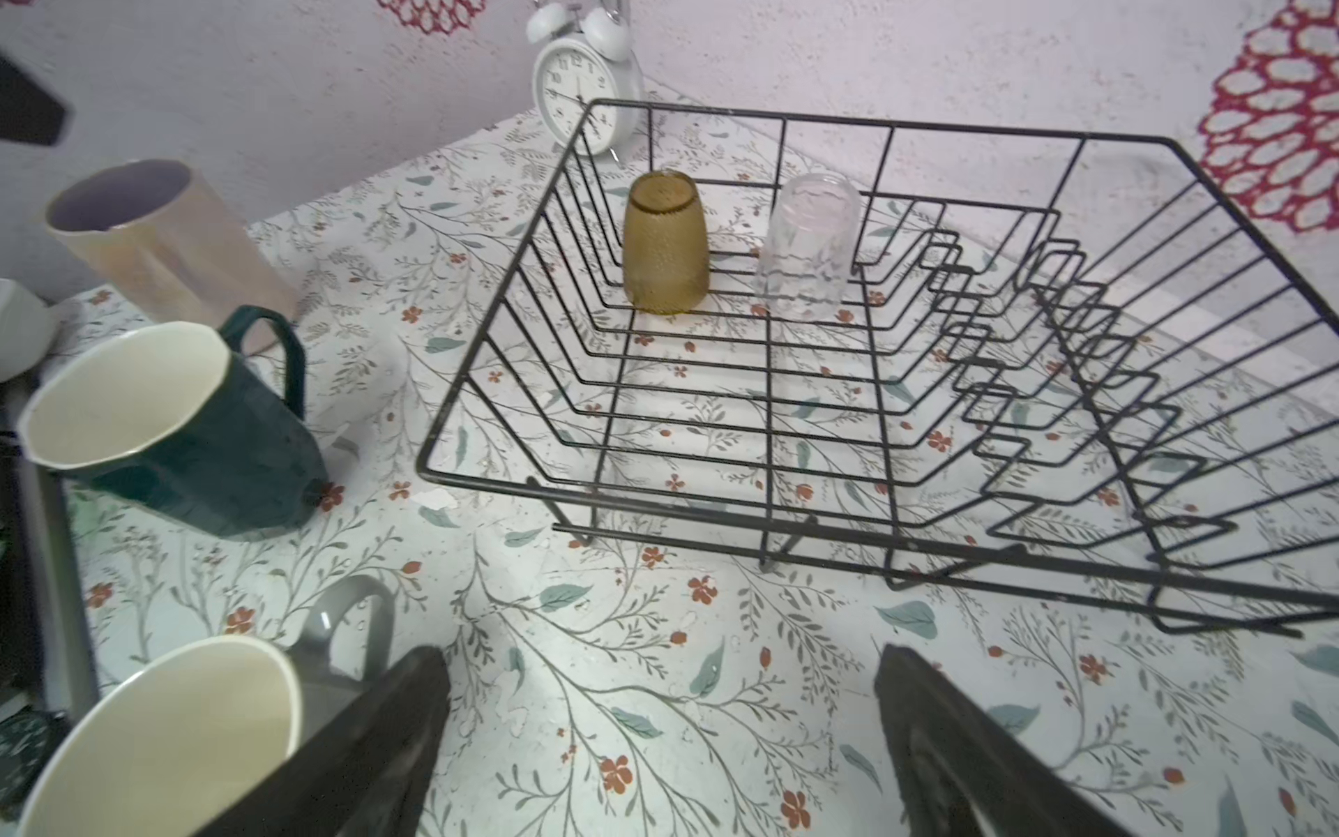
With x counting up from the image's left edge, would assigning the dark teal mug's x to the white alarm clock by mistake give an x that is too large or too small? Too small
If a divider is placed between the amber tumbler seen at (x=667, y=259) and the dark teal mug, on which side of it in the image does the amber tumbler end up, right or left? Right
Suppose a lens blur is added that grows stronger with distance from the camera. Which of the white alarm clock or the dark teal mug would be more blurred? The white alarm clock
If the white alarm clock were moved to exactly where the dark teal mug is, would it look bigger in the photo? Yes
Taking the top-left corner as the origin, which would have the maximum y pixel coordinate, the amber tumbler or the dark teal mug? The dark teal mug
